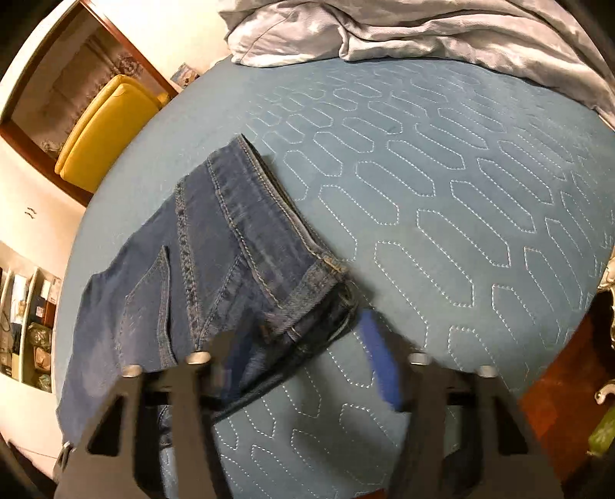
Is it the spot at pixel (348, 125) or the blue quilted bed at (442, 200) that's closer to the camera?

the blue quilted bed at (442, 200)

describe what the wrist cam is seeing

A dark gripper is reaching toward a folded piece of denim on a blue quilted surface, with shiny grey fabric at the far end and a yellow padded object off to the left.

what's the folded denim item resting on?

on the blue quilted surface

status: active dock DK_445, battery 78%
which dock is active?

DK_445

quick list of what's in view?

folded denim, quilted bed, shiny grey fabric, yellow padded object, gripper fingers, open drawer with small items

